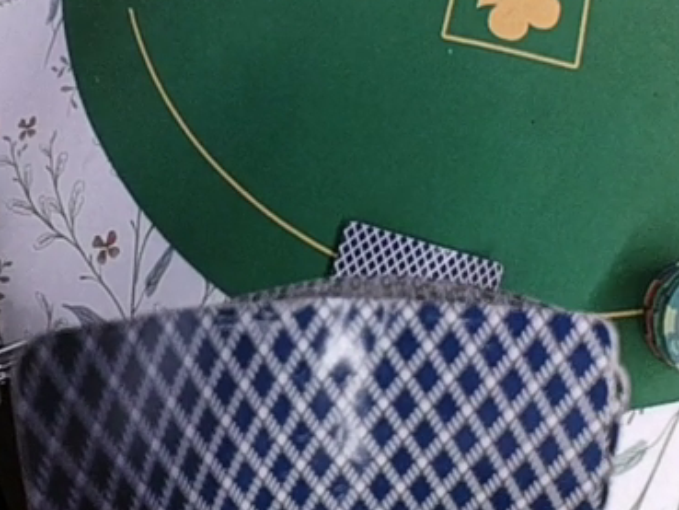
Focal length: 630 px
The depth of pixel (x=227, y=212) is 25cm.
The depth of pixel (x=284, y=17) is 25cm.
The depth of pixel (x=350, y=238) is 23cm.
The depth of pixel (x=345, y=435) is 6cm.
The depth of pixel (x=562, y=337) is 6cm.
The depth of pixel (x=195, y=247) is 25cm.
